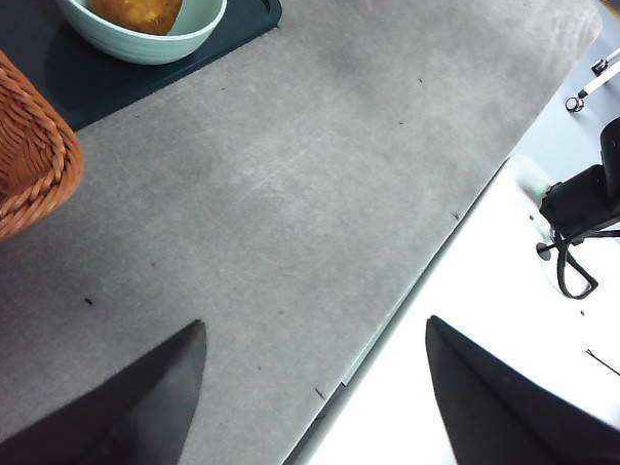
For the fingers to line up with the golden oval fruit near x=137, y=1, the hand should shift 0.126 m left.
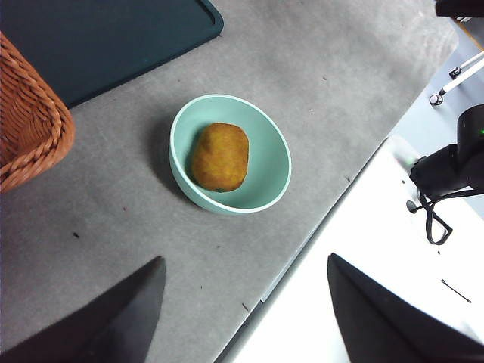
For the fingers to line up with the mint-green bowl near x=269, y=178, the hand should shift 0.021 m right.
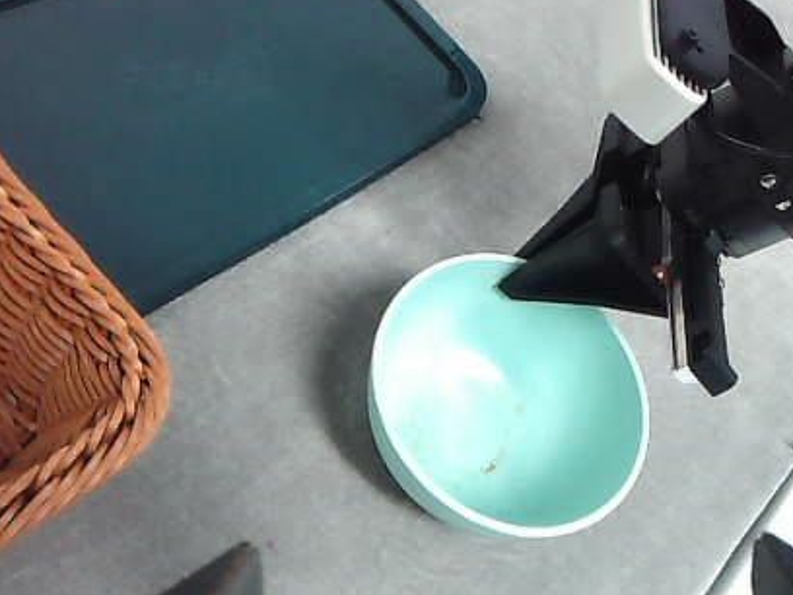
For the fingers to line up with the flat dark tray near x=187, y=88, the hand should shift 0.151 m left.
